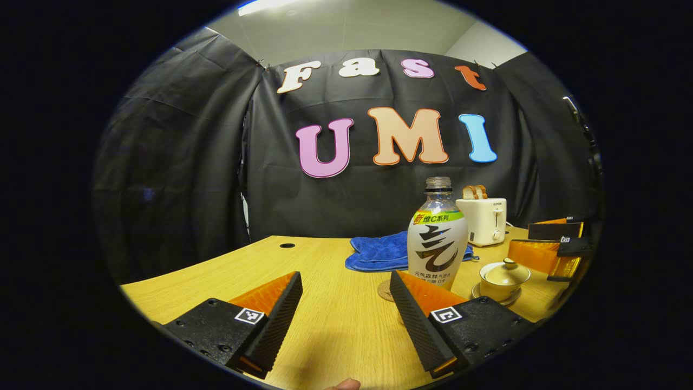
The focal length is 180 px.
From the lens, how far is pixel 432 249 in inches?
5.67

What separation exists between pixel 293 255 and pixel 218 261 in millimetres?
224

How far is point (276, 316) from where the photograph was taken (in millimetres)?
72

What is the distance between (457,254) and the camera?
0.458ft

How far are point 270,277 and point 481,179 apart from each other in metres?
0.92

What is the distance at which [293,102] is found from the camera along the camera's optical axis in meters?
0.79

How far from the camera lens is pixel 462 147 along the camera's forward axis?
673 millimetres

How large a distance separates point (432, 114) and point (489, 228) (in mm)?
660

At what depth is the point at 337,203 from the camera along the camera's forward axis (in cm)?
74.7

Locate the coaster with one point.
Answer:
(385,291)

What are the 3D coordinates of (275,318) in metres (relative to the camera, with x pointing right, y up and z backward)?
(-0.040, -0.078, -0.070)

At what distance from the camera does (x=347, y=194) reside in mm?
740

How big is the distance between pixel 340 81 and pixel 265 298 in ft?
3.48

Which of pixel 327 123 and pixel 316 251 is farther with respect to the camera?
pixel 327 123

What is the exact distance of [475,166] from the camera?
65.2 cm

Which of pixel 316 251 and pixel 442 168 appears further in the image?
pixel 442 168

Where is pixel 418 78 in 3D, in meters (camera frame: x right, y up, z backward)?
(0.423, 0.790, -0.707)

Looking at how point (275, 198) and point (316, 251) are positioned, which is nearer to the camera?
point (316, 251)
